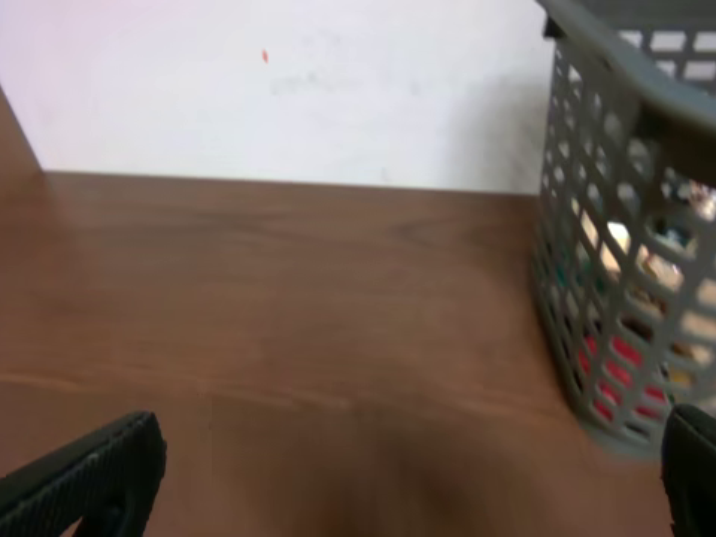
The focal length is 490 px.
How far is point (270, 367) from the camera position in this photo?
431 millimetres

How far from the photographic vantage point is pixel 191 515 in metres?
0.335

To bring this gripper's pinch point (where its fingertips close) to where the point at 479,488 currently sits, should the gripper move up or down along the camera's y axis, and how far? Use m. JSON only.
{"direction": "down", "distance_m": 0.123}

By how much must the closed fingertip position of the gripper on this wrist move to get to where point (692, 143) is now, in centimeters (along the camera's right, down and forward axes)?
(12.9, -8.4, 9.0)

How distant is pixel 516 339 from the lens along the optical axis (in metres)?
0.443

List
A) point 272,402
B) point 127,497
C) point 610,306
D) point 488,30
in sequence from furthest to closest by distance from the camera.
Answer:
1. point 488,30
2. point 272,402
3. point 610,306
4. point 127,497

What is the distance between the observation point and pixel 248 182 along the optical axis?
67.5 centimetres

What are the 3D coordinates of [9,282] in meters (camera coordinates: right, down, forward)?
(-0.364, 0.015, 0.531)

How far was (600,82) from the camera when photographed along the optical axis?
0.846 feet

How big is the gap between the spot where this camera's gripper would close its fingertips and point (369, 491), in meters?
0.277

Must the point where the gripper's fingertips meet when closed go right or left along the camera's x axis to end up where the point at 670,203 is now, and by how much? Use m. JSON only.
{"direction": "right", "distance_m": 0.137}

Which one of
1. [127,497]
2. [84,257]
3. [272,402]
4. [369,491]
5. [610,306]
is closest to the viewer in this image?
[127,497]

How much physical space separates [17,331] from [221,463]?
0.260m

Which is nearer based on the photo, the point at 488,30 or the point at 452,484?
the point at 452,484

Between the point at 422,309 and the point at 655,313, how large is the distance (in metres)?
0.244

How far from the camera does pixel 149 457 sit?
0.080 m

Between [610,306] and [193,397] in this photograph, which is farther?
[193,397]

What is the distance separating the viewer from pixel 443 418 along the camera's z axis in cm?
38.3

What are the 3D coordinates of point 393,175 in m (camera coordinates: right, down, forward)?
(0.048, -0.124, 0.642)

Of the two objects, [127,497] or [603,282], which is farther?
[603,282]

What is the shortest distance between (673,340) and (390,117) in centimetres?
42.4

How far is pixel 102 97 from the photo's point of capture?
0.630m

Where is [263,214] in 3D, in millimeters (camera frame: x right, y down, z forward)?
(-116, -68, 613)

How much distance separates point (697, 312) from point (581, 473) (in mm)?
168

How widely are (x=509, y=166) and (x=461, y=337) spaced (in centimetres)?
27.2

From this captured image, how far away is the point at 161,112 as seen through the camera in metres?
0.632

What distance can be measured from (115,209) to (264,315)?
11.36 inches
